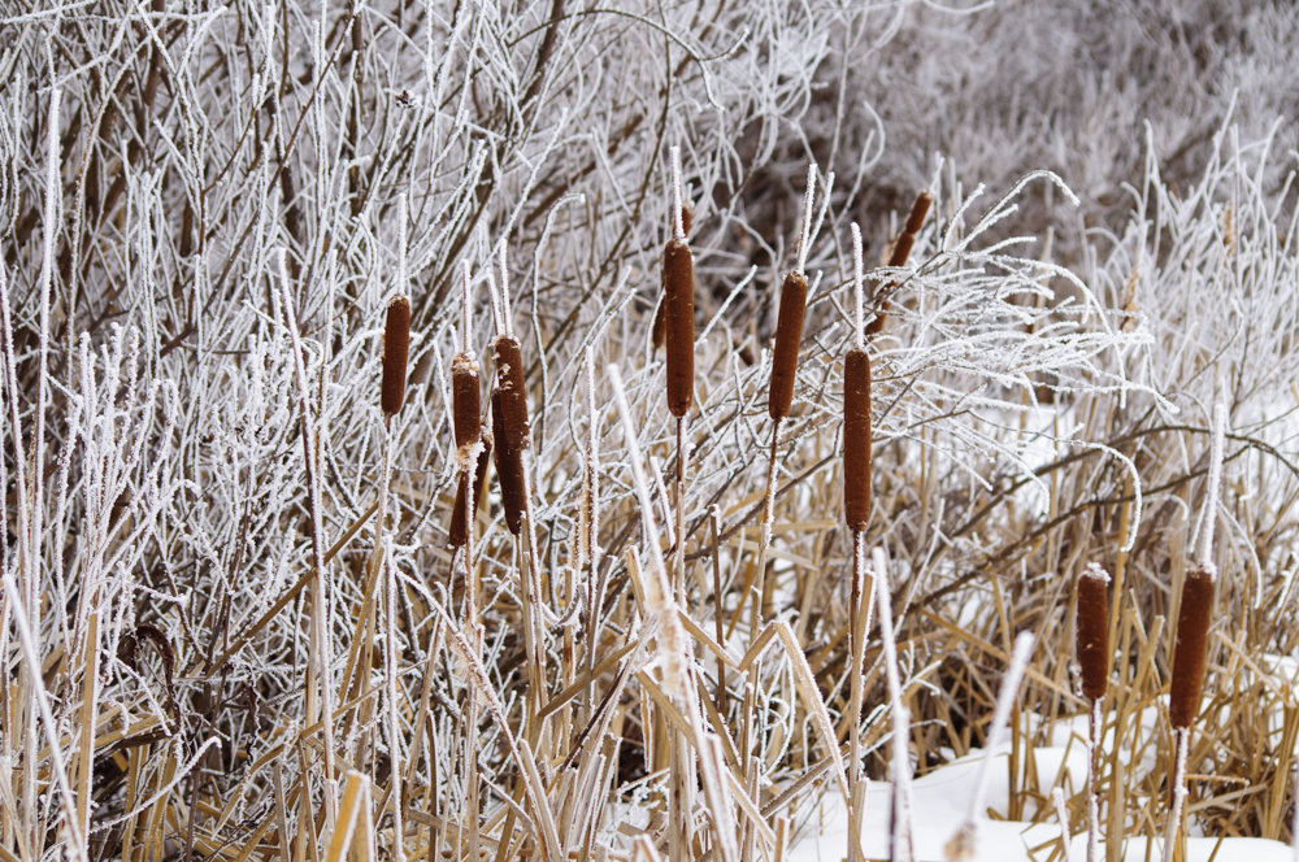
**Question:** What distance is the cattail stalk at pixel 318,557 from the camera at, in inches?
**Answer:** 61 inches from the camera.

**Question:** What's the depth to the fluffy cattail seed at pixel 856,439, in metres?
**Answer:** 1.60 metres from the camera.

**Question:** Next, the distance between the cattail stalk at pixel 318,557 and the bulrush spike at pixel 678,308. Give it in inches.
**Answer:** Around 15 inches.

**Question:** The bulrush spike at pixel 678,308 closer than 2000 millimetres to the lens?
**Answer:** Yes.

